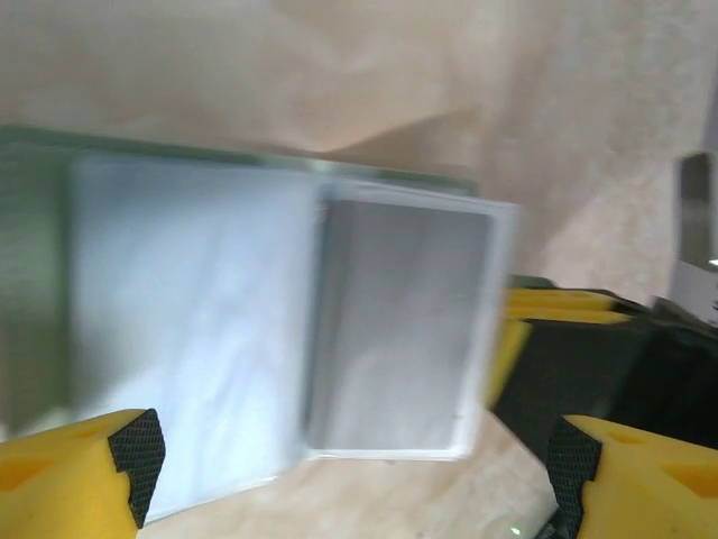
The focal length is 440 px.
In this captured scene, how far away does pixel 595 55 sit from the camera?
0.236 metres

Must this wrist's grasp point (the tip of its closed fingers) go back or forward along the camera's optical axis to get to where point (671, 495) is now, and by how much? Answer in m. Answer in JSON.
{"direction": "back", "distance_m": 0.033}

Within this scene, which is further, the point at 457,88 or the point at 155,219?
the point at 457,88

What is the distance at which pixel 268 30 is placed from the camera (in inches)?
4.49

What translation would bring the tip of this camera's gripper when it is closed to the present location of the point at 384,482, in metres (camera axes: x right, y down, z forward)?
(0.014, 0.062, 0.109)

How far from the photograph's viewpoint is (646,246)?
0.388 meters

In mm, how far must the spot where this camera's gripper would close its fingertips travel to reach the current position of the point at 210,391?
49

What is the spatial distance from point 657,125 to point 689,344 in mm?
268

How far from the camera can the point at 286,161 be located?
127mm

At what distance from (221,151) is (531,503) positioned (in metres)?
0.368

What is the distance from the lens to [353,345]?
140 mm

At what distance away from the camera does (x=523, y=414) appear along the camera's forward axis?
6.02 inches

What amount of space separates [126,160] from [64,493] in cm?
6.8

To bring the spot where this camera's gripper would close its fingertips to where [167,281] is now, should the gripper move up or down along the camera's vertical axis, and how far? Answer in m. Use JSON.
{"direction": "up", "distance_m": 0.032}

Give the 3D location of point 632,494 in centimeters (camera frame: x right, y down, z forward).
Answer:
(4.3, 3.4, 6.7)

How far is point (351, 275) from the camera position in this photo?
133 mm

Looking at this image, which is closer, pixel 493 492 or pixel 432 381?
pixel 432 381

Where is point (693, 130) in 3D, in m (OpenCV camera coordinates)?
(0.311, -0.129, 0.396)

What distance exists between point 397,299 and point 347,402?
0.126 ft

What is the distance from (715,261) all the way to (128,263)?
0.609ft

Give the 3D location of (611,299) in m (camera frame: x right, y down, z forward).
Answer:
(0.106, 0.011, 0.178)

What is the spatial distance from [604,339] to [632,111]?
22.5cm

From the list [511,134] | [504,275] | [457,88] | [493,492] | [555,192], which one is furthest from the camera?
[493,492]

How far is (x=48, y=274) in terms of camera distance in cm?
9.5

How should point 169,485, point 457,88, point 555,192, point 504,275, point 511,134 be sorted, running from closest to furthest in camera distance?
point 169,485 < point 504,275 < point 457,88 < point 511,134 < point 555,192

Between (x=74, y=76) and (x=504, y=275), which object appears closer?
(x=74, y=76)

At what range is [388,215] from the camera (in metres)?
0.127
